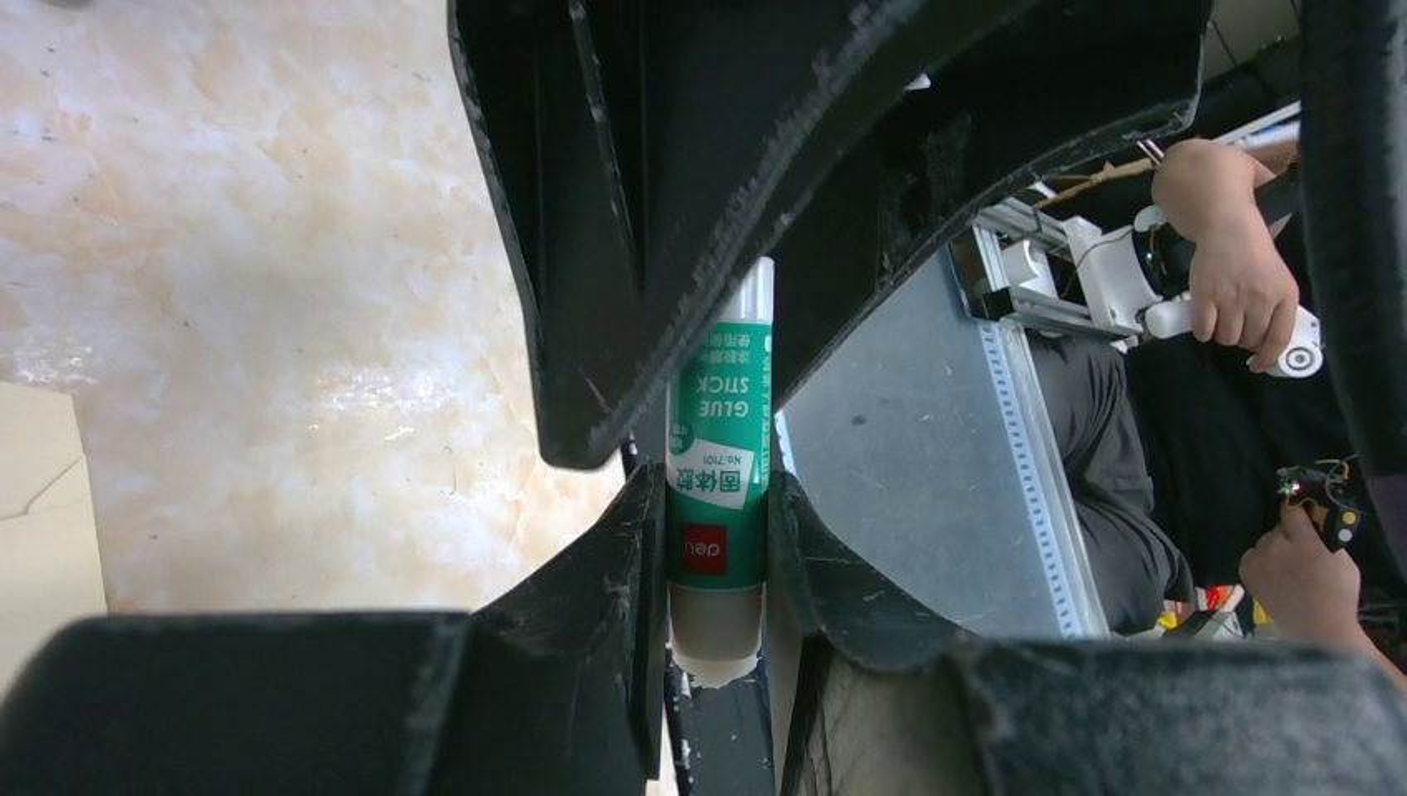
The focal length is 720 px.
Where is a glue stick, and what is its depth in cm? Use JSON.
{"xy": [720, 388], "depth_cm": 12.6}
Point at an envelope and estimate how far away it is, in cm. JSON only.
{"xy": [50, 567], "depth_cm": 21.1}
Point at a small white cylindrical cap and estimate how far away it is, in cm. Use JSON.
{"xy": [715, 614], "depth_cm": 12.8}
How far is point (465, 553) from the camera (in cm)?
30.1
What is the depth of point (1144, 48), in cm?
12.8
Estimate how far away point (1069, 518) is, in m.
0.754
